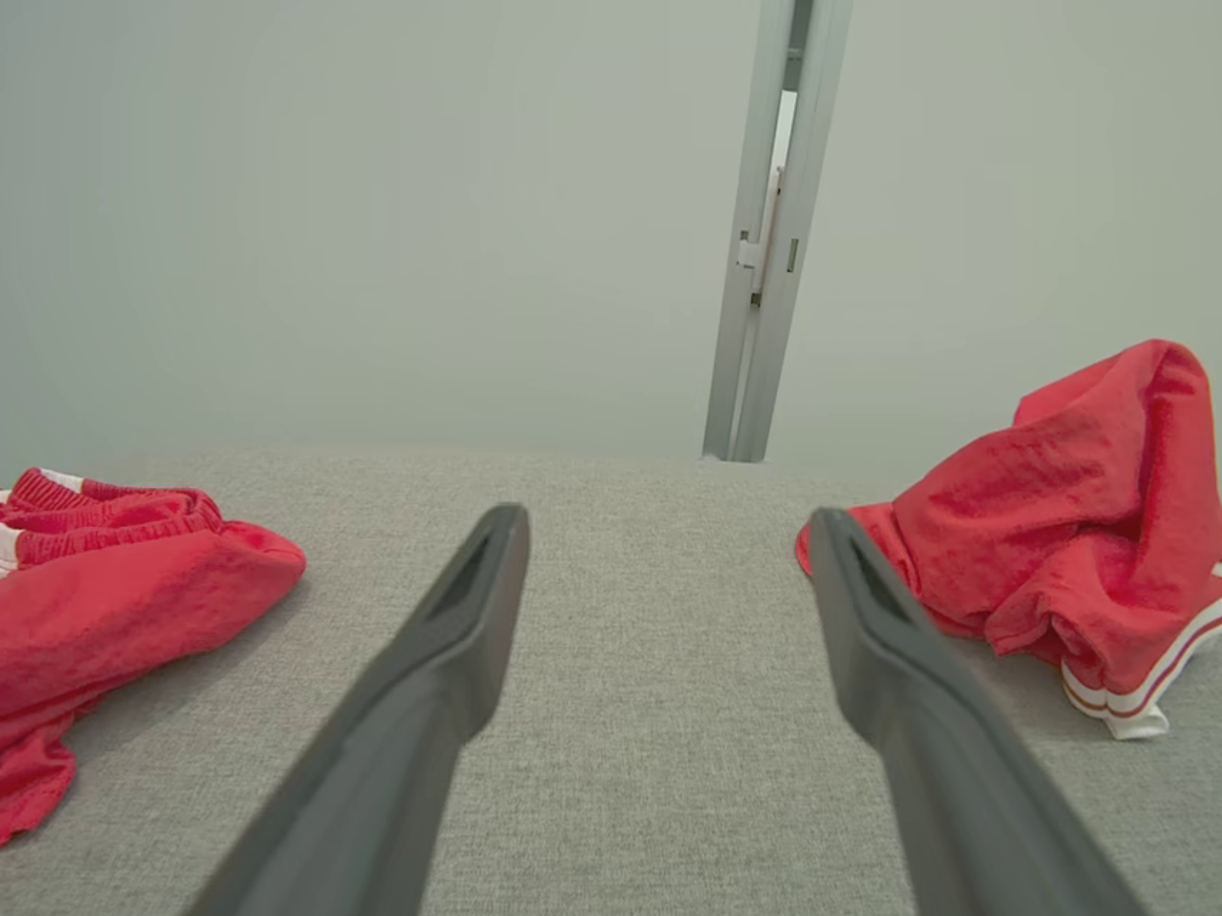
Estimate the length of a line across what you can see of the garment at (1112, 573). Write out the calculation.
Actual span ≈ 12.9 cm
Opposite edges: (1013, 419), (1177, 674)
Apparent span = √((1177 - 1013)² + (674 - 419)²) = 303 px
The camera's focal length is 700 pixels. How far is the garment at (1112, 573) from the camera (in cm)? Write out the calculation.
Distance from the camera = focal length × actual span / apparent span = 700 × 12.9 / 303 = 29.8 cm
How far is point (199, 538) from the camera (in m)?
0.273
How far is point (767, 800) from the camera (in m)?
0.252
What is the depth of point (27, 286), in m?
0.708
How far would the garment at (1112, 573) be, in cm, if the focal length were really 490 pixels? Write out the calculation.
Distance from the camera = focal length × actual span / apparent span = 490 × 12.9 / 303 = 20.9 cm
